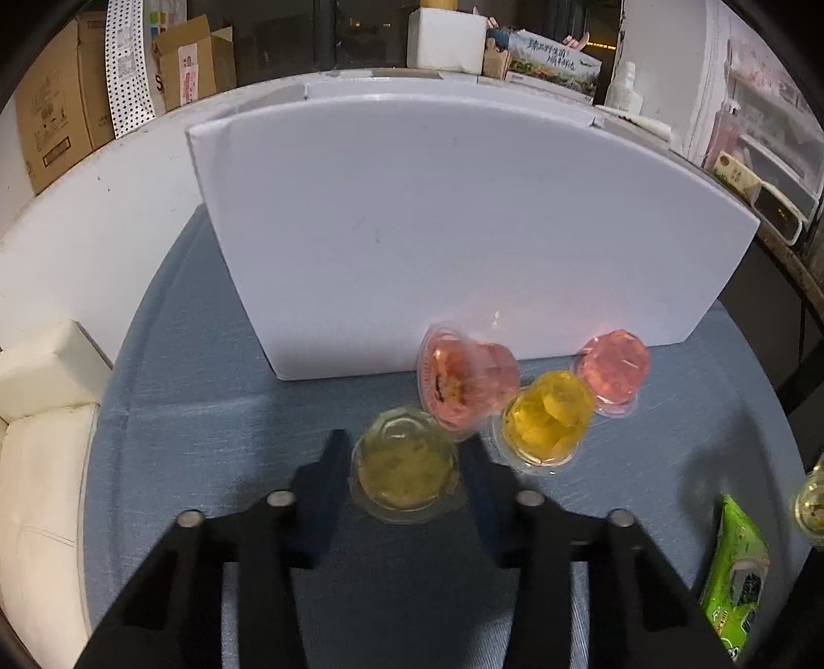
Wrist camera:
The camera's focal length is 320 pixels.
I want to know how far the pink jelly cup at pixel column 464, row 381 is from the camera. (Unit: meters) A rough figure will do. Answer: About 0.12 meters.
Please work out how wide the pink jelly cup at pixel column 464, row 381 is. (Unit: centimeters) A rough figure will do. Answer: About 4 centimeters.
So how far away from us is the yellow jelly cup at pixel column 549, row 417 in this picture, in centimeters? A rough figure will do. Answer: About 11 centimeters.
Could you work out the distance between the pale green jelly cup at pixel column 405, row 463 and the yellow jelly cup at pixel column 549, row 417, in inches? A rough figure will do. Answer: About 2 inches.
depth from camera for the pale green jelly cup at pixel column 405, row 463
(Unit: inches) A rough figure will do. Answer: About 4 inches.
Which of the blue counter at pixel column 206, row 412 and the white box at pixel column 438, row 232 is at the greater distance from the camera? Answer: The blue counter.
